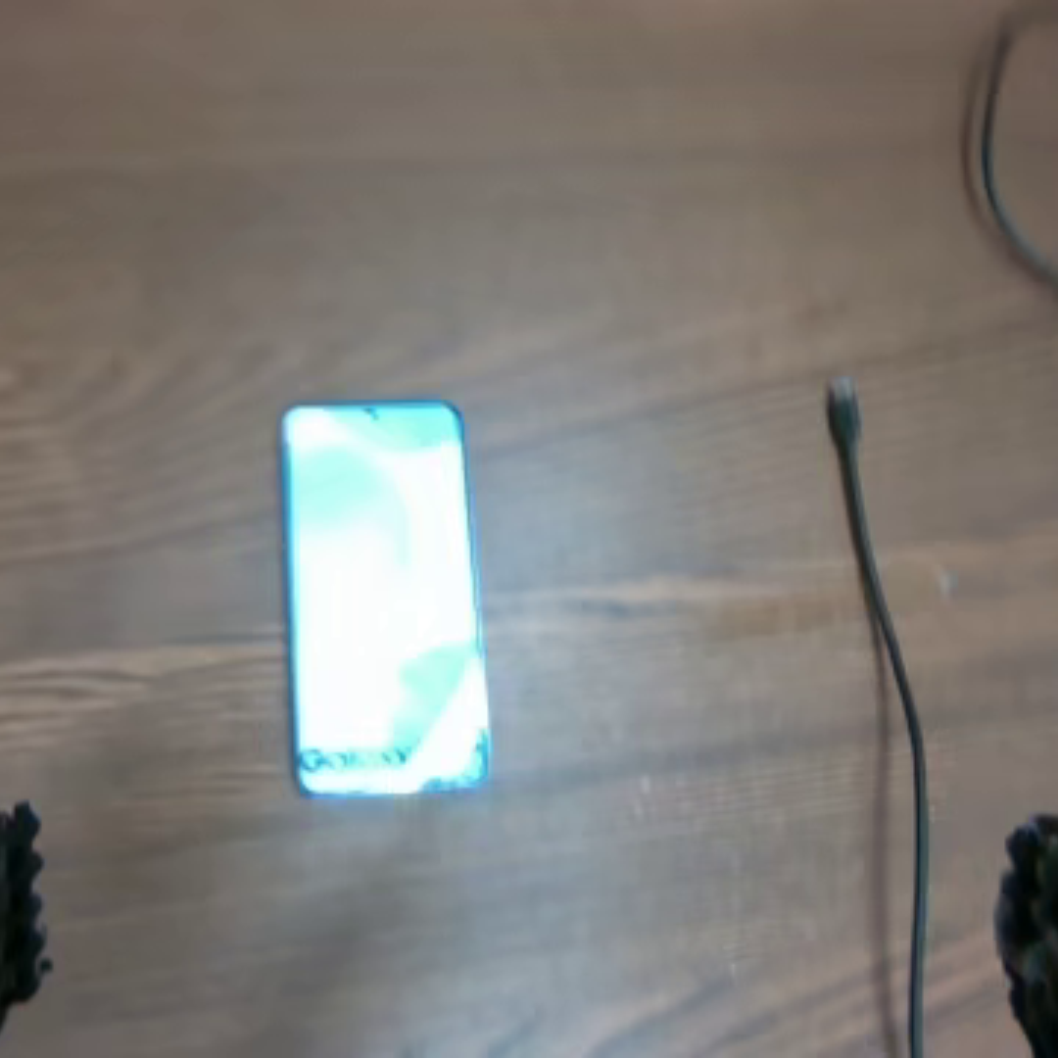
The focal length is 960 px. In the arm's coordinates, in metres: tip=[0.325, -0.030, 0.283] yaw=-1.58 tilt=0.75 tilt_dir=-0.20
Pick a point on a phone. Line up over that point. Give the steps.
Phone: pixel (374, 465)
Where the gripper would land: (355, 816)
Error right in the image ~ 0.000 m
Error up in the image ~ 0.138 m
Image right, in the arm's axes = (cos(yaw), sin(yaw)) = (cos(-1.58), sin(-1.58)) = (-0.009, -1.000)
Image up, in the arm's axes = (-sin(yaw), cos(yaw)) = (1.000, -0.009)
Move = error right * image right + error up * image up = 0.000 * (-0.009, -1.000) + 0.138 * (1.000, -0.009) = (0.138, -0.001) m
Target = tip + move = (0.325, -0.030) + (0.138, -0.001) = (0.463, -0.031) m
Distance to move = sqrt(0.138**2 + (-0.001)**2) = 0.138 m
Already lined up (within 0.02 m)? 0.138 >= 0.02, so no
